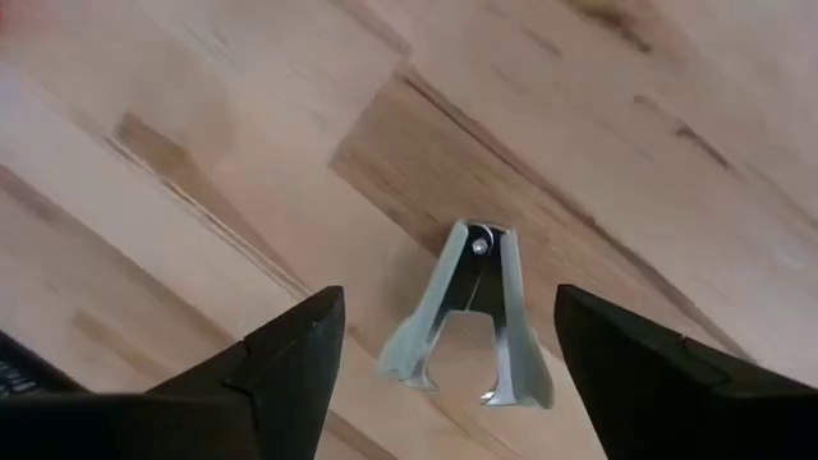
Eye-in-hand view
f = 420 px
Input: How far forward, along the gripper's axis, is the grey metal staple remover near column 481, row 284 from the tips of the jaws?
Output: 0.4 inches.
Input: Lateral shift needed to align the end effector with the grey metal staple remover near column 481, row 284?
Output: Right 0.4 inches.
